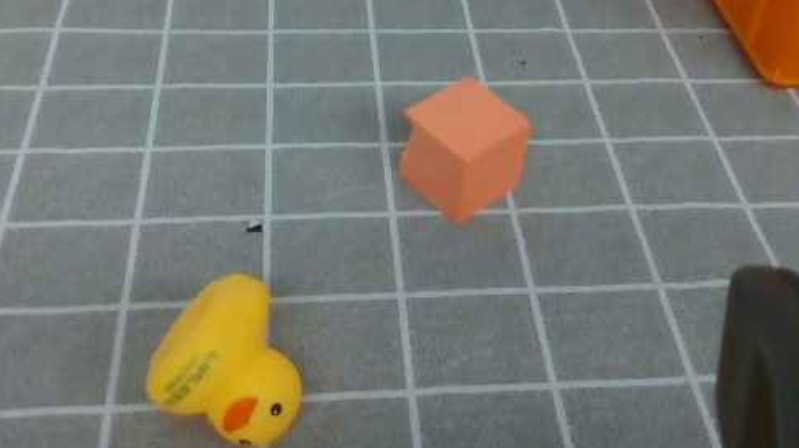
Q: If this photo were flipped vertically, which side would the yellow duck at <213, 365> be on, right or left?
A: left
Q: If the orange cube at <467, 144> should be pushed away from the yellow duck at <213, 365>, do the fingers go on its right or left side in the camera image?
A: left
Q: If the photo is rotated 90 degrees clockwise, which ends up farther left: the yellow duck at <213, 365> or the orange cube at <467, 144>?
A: the yellow duck
